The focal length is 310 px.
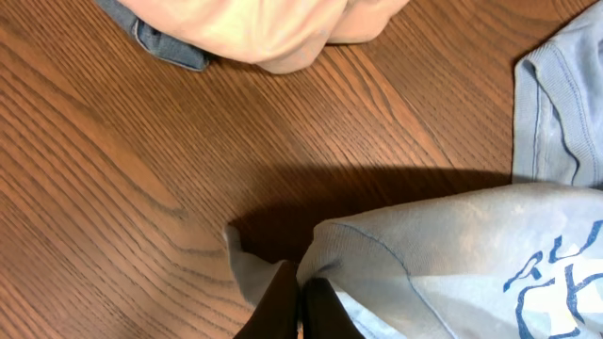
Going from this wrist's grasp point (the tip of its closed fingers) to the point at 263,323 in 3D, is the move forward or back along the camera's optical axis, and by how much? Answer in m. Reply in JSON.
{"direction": "back", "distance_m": 0.036}

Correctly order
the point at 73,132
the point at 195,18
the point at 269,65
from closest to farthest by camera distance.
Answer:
the point at 195,18 → the point at 269,65 → the point at 73,132

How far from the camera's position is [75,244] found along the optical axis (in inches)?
7.99

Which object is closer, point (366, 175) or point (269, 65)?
point (269, 65)

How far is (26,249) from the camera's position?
20.1cm

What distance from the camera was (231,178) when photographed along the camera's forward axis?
20.6 cm

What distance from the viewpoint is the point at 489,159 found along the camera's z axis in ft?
0.706

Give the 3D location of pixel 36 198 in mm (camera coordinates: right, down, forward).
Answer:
(-176, 18, 200)

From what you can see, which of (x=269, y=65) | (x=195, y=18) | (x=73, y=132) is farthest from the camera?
(x=73, y=132)

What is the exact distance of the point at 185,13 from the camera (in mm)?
146

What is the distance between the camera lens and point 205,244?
20.8 centimetres

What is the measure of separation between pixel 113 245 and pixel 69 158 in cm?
6.4

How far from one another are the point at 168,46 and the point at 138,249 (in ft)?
0.434

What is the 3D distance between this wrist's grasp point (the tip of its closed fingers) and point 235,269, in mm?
122

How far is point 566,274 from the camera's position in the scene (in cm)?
20.0

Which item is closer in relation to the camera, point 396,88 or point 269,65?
point 269,65

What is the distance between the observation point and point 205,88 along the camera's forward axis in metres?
0.203

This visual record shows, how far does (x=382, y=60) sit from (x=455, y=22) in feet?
0.190

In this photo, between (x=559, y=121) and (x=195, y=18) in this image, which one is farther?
(x=559, y=121)

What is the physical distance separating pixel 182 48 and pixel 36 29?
0.107 metres

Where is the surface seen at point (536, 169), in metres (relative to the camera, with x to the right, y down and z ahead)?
(0.168, -0.001, 0.217)

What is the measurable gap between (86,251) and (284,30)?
7.54 inches

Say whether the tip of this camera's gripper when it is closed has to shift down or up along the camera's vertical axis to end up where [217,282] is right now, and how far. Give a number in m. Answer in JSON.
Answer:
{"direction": "down", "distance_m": 0.043}

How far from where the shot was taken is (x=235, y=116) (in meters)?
0.205

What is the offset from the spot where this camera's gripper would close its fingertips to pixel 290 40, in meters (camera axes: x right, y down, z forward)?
(-0.005, -0.100, 0.061)

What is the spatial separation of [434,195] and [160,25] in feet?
0.647

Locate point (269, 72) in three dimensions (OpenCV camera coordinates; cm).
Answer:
(-2.2, -6.5, 20.4)
